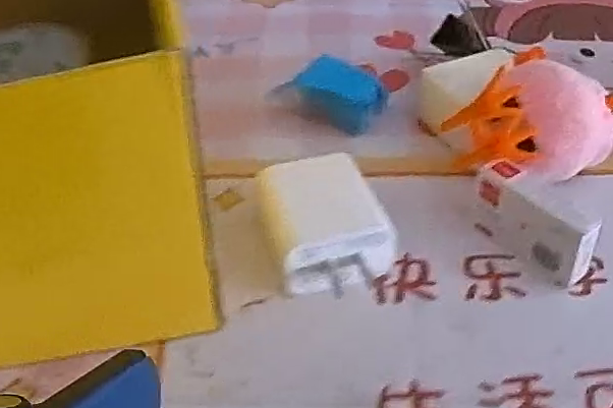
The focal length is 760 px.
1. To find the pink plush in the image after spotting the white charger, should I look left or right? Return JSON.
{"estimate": "right"}
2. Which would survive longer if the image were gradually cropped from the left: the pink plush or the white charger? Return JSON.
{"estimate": "the pink plush"}
